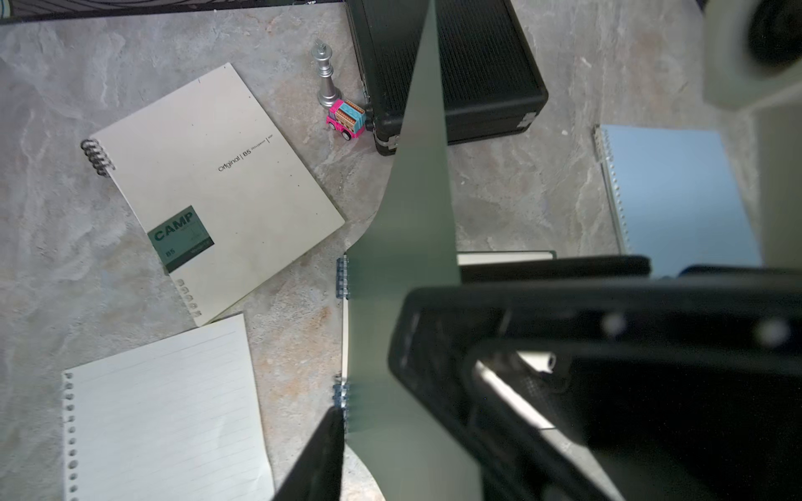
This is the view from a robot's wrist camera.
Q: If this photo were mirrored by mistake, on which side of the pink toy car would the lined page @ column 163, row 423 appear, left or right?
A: right
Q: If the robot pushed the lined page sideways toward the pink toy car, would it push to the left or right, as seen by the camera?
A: right
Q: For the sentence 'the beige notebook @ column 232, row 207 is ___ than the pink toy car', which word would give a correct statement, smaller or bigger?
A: bigger
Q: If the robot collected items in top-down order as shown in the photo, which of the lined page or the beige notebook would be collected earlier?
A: the beige notebook
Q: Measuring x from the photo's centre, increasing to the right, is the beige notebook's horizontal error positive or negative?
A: negative
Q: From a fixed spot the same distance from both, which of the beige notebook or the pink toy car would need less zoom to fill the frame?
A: the beige notebook
